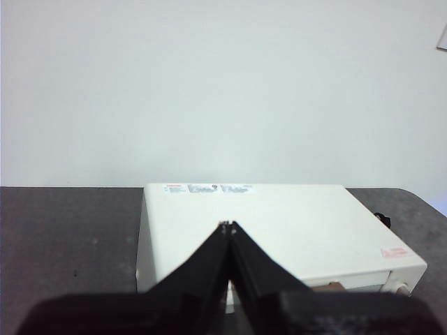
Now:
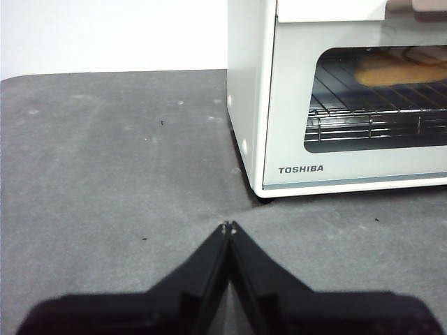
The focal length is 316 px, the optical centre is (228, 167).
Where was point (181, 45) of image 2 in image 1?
[101, 169]
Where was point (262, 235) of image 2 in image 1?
out of view
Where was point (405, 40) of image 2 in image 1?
hidden
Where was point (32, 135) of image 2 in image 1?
out of view
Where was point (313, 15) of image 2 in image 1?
hidden
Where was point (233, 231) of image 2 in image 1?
on the gripper
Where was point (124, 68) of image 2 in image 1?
[41, 184]
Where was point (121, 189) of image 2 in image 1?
out of view
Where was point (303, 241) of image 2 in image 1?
out of view
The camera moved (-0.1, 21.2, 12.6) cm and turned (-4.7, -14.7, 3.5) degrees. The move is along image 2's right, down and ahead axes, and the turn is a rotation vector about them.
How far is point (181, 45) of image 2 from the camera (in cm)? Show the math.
Match in image 1: (101, 169)
Lens distortion: small
With the camera's turn undone = (101, 169) rotated by (4.7, 14.7, -3.5) degrees = (188, 149)
Parallax in y = 149 − 45 = 104 px
Pixels from centre = 149 − 167 = -18 px
Depth = (focal length × move down − pixels from centre × move ahead) / parallax = (316 × 21.2 − (-18) × 12.6) / 104 = (6699.2 − (-226.8)) / 104 = 6926 / 104 = 66.6 cm
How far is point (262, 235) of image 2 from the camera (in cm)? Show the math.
Match in image 1: out of view, so can't triangulate
Estimated depth ≈ 28.5 cm
